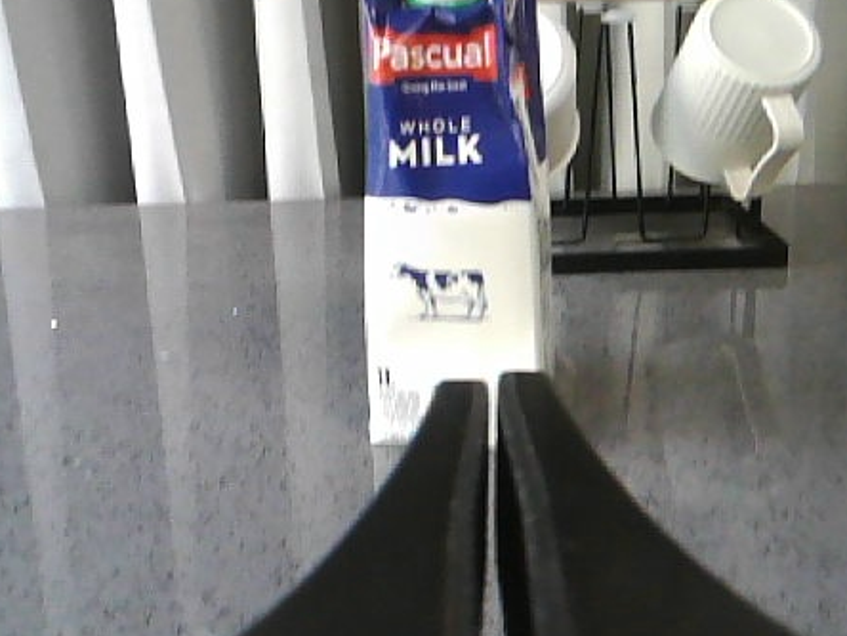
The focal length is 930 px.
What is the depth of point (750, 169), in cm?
58.4
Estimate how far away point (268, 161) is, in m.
0.776
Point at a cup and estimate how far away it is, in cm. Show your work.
Location: (727, 121)
Edges: (700, 180), (785, 0)
Apparent span = √((785 − 700)² + (180 − 0)²) = 199 px
Real span ≈ 12.0 cm
Depth = focal length × real span / apparent span = 930 × 12.0 / 199 = 56.1 cm
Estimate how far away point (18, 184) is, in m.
0.762
